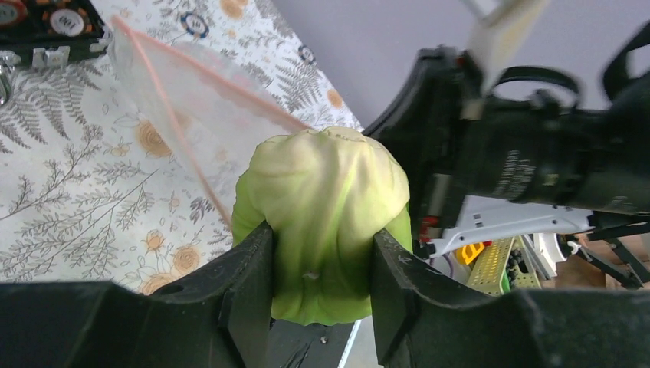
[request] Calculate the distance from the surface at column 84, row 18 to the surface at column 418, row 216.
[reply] 0.378 m.
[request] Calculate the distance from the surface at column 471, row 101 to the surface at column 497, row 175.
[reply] 0.049 m.
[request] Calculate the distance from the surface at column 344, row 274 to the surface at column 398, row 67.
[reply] 0.580 m.
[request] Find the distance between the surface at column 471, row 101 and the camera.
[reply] 0.147 m.
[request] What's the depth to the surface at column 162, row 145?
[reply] 0.374 m.
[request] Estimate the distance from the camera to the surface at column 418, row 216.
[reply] 0.190 m.
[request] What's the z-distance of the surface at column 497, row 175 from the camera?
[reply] 0.173 m.
